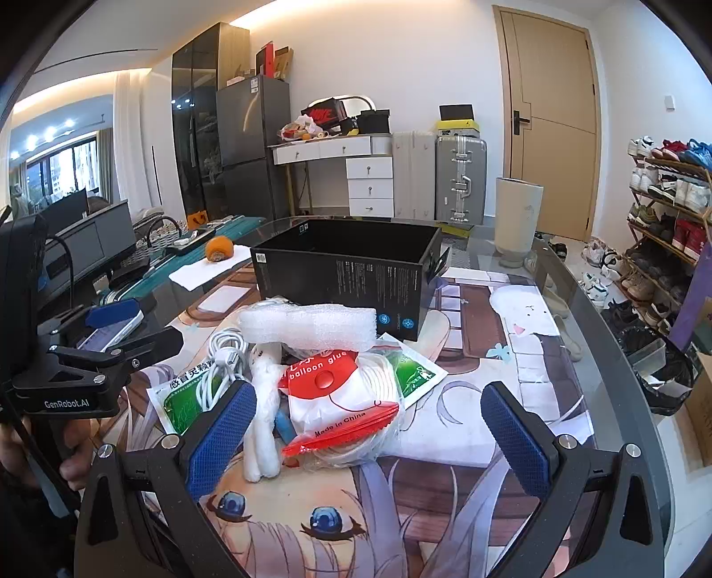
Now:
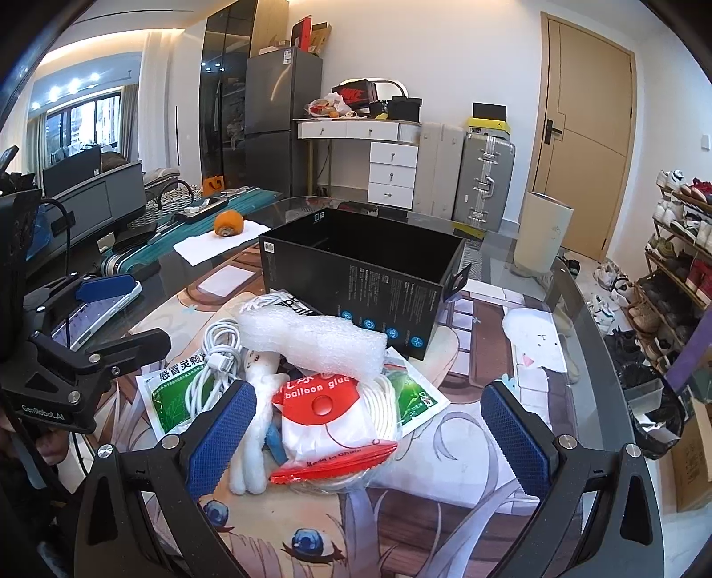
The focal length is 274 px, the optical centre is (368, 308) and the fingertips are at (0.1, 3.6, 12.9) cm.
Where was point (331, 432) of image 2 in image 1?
[334, 400]
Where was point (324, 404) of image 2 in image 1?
[326, 378]
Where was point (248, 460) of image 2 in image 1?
[260, 444]
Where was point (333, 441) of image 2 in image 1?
[337, 407]
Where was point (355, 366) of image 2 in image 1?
[350, 338]
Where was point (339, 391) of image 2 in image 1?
[338, 364]
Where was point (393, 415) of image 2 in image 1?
[393, 386]
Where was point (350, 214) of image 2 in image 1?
[332, 221]
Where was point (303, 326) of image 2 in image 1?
[298, 310]
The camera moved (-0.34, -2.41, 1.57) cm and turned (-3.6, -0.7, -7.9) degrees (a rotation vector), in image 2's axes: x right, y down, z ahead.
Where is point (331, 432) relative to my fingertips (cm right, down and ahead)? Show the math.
Same point in image 1: (334, 400)
Lens distortion: too large to triangulate
Depth ≈ 12.3 cm
Right of the camera ≈ -1.8 cm
Down from the camera ≈ 6.1 cm
Offset = (right, down, depth) − fingertips = (-1.8, 6.1, 12.3) − (0.1, 3.6, 12.9) = (-1.9, 2.5, -0.6) cm
If I closed now, would that point be between the fingertips? no
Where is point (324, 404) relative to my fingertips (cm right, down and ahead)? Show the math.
Same point in image 1: (326, 378)
Lens distortion: too large to triangulate
Depth ≈ 13.8 cm
Right of the camera ≈ -2.3 cm
Down from the camera ≈ 5.1 cm
Offset = (right, down, depth) − fingertips = (-2.3, 5.1, 13.8) − (0.1, 3.6, 12.9) = (-2.4, 1.5, 0.9) cm
If I closed now, would that point be between the fingertips? maybe
